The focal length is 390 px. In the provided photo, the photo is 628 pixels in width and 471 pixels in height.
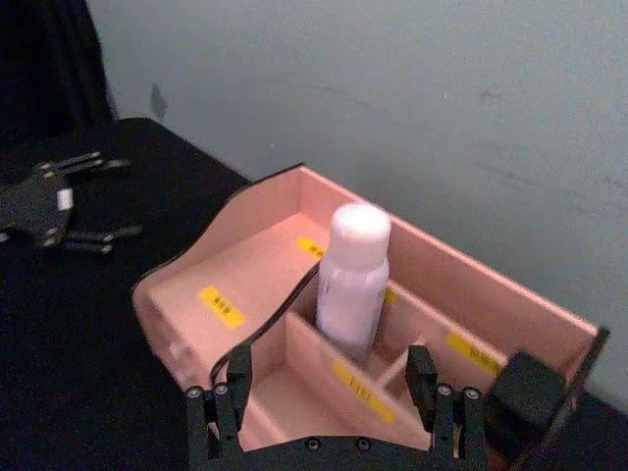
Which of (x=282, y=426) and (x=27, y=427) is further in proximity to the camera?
(x=27, y=427)

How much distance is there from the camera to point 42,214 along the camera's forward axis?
0.313 m

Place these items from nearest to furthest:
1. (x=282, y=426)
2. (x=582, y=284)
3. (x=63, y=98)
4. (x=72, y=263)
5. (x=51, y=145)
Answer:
(x=282, y=426) < (x=582, y=284) < (x=72, y=263) < (x=51, y=145) < (x=63, y=98)

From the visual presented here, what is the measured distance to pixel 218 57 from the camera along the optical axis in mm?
546

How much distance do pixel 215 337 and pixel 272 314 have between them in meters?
0.046

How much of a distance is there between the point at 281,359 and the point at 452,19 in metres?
0.303

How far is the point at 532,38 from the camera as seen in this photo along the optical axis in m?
0.273

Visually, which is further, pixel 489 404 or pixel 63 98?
pixel 63 98

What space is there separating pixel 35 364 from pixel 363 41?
428mm

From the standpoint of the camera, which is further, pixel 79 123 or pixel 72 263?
pixel 79 123

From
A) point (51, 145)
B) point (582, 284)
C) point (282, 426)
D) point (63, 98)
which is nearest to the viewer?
point (282, 426)

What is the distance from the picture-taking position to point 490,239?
369 millimetres

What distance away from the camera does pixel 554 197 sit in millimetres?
310

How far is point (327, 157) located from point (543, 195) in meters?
0.245

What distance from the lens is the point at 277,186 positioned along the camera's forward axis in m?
0.367

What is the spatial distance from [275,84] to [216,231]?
24.0 centimetres

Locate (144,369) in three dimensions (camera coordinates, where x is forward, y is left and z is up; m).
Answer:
(0.349, 0.151, -0.121)

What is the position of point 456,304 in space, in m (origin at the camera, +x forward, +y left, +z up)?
(0.301, -0.113, -0.054)

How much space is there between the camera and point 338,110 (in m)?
0.432

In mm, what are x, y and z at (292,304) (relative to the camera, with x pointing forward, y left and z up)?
(276, 13, -49)

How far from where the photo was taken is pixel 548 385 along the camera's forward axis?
191 mm

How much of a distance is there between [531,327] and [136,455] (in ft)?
0.997

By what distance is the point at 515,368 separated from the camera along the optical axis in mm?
198
